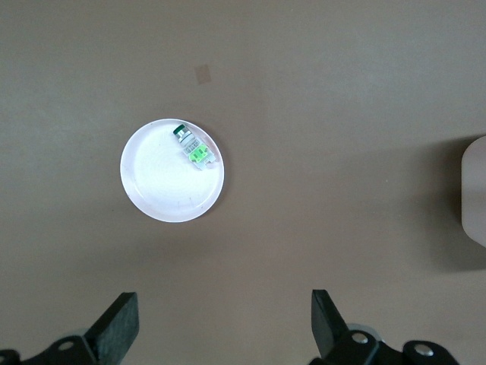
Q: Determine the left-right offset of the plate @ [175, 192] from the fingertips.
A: Left 4.7 in.
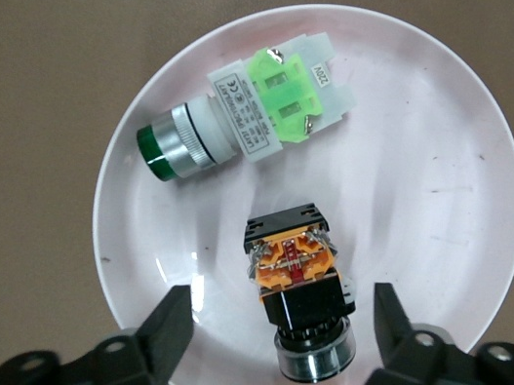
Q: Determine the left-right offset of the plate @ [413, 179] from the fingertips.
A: Right 2.4 in.
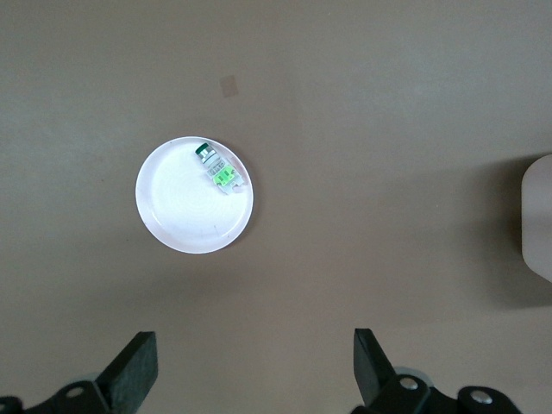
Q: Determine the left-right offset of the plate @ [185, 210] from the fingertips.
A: Left 5.6 in.
